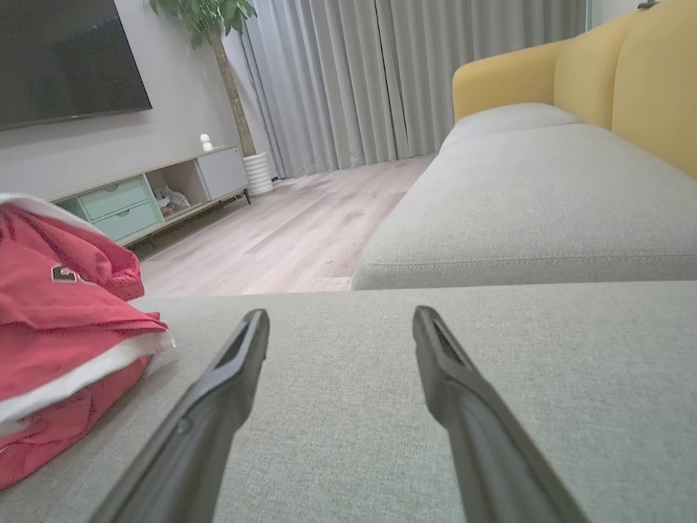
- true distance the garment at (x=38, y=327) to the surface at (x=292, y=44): 386 cm
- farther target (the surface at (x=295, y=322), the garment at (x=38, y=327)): the surface at (x=295, y=322)
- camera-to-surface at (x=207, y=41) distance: 316 cm
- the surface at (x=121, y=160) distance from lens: 238 cm
